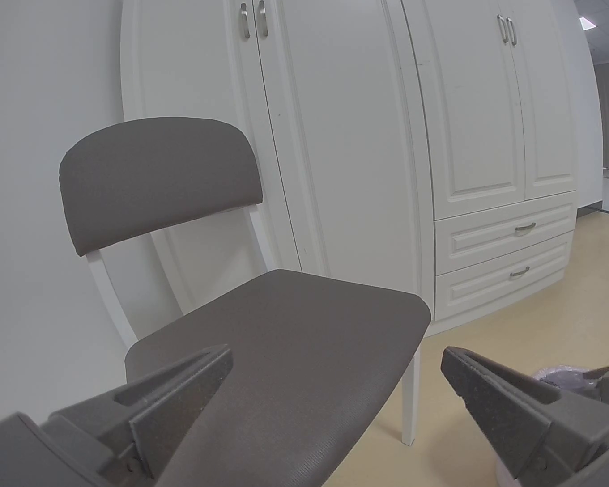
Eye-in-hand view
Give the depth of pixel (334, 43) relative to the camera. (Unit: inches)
17.9 inches

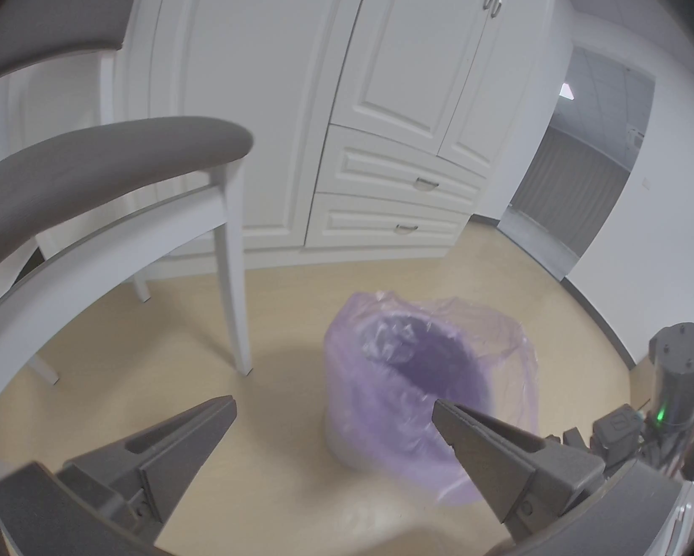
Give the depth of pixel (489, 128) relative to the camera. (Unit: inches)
26.0 inches

